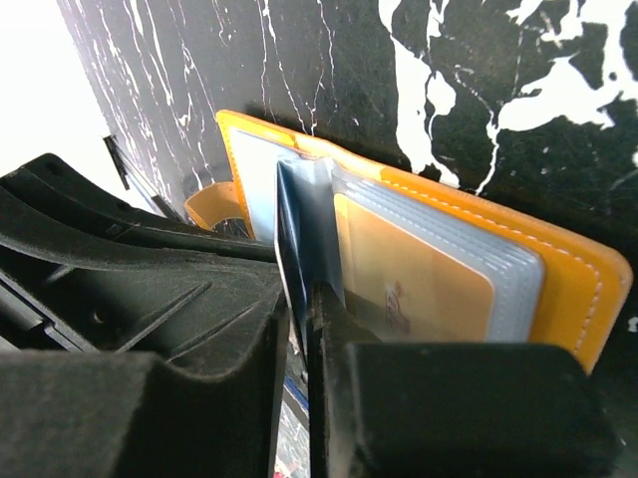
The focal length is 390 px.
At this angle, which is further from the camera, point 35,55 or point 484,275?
point 35,55

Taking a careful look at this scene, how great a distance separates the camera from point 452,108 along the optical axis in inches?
3.26

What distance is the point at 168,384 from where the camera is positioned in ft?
0.121

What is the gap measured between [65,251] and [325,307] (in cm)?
9.8

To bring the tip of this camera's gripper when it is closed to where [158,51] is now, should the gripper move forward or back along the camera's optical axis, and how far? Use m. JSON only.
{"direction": "forward", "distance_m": 0.079}

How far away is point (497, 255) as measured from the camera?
0.076 m

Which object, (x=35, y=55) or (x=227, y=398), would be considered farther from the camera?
(x=35, y=55)

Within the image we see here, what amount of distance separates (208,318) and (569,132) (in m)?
0.147

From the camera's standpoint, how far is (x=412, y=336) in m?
0.110

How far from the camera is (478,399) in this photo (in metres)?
0.032

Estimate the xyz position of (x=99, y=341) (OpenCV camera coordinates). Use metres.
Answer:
(-0.090, 0.040, 0.159)

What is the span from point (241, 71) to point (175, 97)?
104mm

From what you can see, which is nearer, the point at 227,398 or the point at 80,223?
the point at 227,398

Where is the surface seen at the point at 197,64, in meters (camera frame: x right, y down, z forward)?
(-0.059, -0.086, 0.187)

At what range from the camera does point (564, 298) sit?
7.3cm

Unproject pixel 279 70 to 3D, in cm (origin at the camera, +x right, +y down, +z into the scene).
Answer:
(-1.3, -5.8, 13.1)

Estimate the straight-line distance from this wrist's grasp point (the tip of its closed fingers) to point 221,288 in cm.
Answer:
3.6

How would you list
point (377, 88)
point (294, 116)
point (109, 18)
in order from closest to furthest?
point (377, 88)
point (294, 116)
point (109, 18)

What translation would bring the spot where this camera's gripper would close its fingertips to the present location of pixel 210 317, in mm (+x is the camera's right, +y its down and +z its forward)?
(-39, 15, 20)

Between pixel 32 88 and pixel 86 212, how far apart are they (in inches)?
19.50

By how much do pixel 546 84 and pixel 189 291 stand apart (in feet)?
0.462

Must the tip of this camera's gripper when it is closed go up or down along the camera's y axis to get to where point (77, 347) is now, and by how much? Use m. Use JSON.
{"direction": "down", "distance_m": 0.025}

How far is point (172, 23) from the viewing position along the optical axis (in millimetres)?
190

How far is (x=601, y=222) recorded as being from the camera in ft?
0.223

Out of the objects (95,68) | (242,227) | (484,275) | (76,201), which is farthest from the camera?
(95,68)

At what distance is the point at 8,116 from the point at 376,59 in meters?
0.612

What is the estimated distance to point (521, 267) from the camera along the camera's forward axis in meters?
0.074
